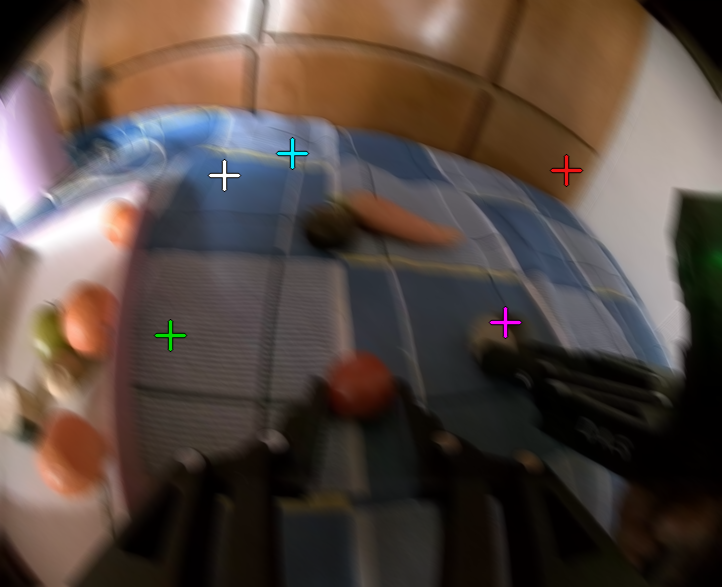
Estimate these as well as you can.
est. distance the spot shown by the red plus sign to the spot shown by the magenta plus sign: 62 cm
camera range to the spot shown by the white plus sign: 23 cm
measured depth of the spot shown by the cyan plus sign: 28 cm
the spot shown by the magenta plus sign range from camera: 15 cm
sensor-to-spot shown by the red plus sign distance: 45 cm
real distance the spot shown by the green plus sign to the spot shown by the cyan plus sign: 25 cm
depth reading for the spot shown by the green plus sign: 13 cm
